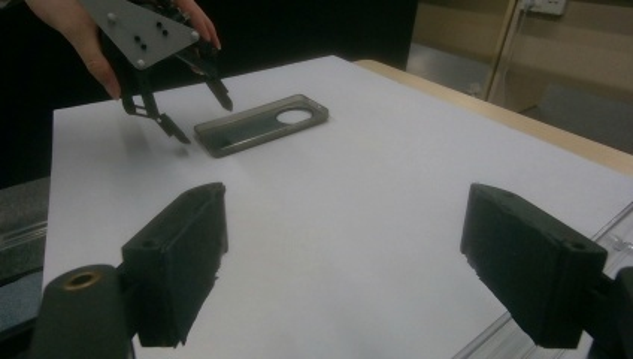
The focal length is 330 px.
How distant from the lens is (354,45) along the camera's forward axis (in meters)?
1.354

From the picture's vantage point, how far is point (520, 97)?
5.898 ft

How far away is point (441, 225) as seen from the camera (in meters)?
0.275

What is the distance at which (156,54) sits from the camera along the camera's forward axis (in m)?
0.299

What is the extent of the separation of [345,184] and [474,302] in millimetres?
152

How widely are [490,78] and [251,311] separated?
5.981 ft

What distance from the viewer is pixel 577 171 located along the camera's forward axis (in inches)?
13.19

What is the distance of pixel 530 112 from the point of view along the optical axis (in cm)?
191.8

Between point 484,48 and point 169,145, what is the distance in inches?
68.02

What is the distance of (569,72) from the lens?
1.381 metres

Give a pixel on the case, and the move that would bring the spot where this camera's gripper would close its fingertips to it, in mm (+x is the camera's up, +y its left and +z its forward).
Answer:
(262,124), offset (78, 79, 310)

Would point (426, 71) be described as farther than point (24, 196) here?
Yes

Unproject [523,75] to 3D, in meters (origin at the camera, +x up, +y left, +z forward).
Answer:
(0.508, -1.007, 1.568)

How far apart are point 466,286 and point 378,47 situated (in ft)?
4.409

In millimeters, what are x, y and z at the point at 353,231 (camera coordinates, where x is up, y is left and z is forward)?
(-42, -31, 271)

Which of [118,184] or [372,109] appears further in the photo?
[372,109]

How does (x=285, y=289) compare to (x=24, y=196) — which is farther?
(x=24, y=196)

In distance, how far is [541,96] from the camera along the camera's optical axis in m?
1.935
